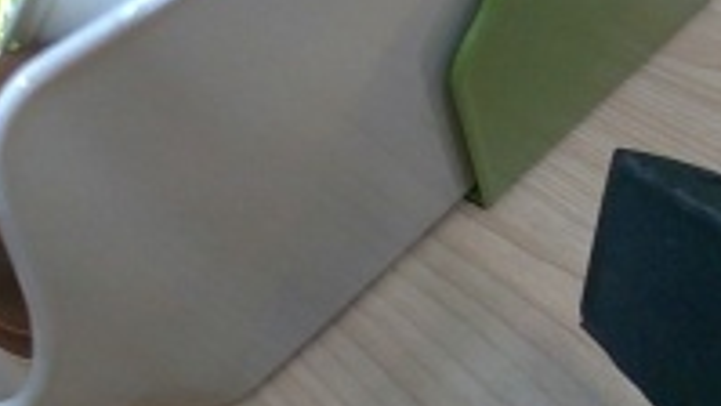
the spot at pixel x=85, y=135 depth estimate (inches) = 3
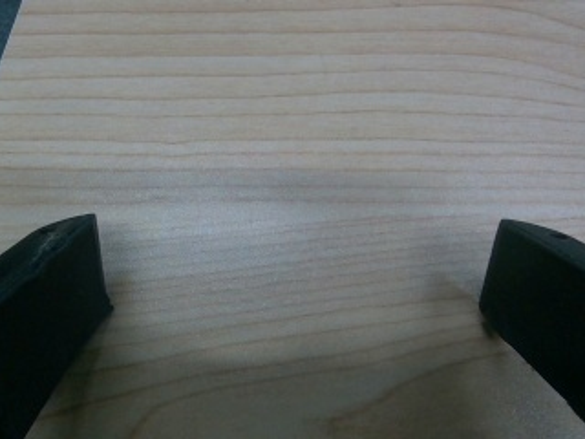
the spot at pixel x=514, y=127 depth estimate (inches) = 5
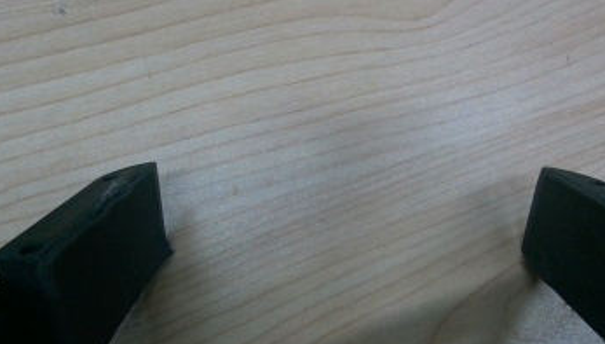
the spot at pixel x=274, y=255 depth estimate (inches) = 4
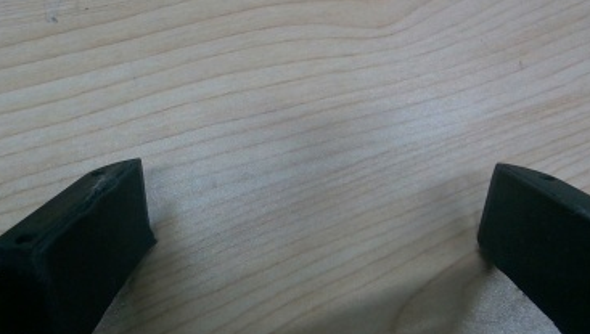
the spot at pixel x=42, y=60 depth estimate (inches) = 5
